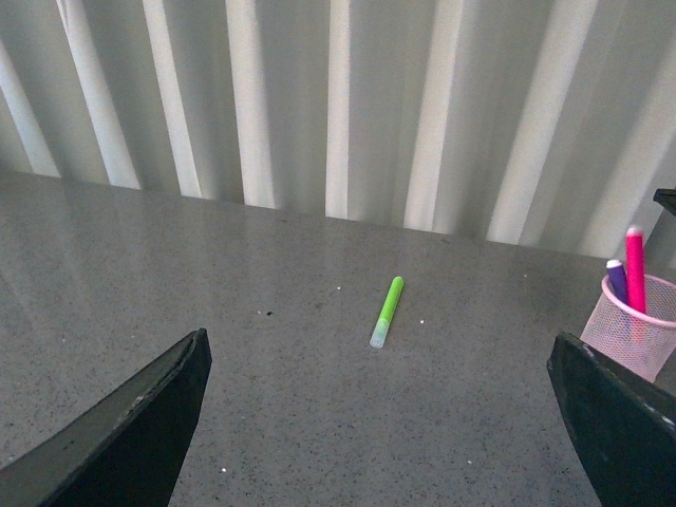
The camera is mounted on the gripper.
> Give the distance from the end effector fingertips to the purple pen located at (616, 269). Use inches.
17.3 in
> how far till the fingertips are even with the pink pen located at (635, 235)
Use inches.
10.9 in
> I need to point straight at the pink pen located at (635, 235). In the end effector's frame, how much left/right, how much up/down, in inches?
10.8 in to the right, 4.3 in down
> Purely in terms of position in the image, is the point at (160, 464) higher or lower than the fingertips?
lower
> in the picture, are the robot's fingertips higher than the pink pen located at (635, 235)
no
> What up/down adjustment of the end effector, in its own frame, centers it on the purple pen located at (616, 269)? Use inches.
6.3 in down
